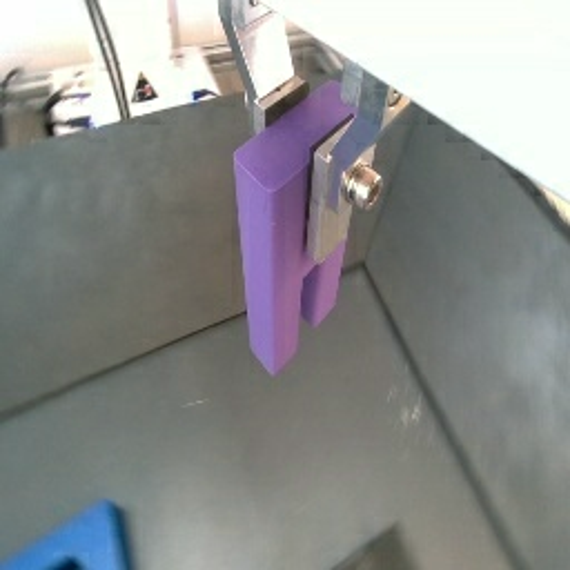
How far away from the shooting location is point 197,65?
0.693 meters

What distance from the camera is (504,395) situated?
1.296 ft

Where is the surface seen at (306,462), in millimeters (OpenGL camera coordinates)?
(32, -151, -402)

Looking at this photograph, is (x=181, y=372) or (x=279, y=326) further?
(x=181, y=372)

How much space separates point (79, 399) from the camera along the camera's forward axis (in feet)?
1.345

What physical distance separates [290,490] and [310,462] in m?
0.034

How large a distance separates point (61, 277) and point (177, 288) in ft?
0.416

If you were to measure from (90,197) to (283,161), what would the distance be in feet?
1.108

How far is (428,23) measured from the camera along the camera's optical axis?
0.065m

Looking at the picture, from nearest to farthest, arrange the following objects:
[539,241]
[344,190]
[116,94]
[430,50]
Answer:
[430,50], [344,190], [539,241], [116,94]

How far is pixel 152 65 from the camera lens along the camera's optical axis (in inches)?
19.05

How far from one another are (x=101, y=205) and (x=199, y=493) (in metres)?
0.263

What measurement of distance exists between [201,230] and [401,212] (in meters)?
0.281

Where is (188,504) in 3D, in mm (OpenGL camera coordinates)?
(-97, -175, -372)

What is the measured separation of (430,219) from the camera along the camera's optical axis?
468 mm

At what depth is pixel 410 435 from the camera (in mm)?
427

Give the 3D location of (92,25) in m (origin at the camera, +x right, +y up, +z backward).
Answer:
(-0.228, 0.241, -0.423)

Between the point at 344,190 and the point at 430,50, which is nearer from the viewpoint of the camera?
the point at 430,50

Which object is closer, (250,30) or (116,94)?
(250,30)

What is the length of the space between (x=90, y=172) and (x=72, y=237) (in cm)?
5.7

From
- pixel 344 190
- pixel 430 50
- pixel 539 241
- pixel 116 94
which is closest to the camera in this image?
pixel 430 50

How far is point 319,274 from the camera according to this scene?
184 mm

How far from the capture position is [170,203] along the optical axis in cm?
41.6
